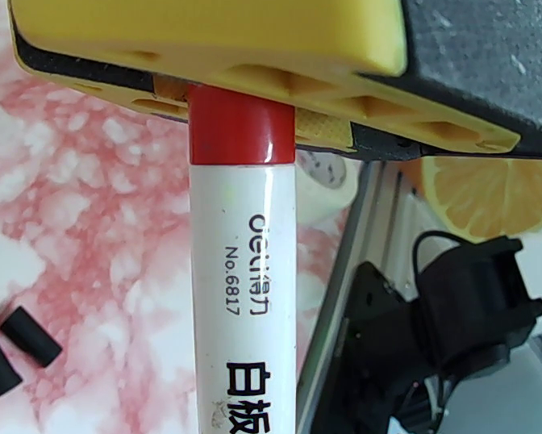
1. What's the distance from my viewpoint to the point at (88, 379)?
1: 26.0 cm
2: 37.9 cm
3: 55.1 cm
1: 26.0 cm
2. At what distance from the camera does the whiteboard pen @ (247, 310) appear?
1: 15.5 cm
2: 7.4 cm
2: 7.4 cm
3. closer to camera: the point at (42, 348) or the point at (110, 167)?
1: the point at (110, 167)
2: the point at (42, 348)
2: the point at (42, 348)
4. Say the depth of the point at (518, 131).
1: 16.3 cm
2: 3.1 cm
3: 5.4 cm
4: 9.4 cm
3: 5.4 cm
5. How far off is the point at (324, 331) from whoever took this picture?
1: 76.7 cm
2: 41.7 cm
2: 41.7 cm
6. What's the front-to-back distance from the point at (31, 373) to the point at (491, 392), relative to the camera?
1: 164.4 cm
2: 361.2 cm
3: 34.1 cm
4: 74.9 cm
3: 34.1 cm
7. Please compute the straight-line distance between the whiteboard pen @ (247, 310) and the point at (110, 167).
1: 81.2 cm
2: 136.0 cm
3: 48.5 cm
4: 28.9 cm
4: 28.9 cm
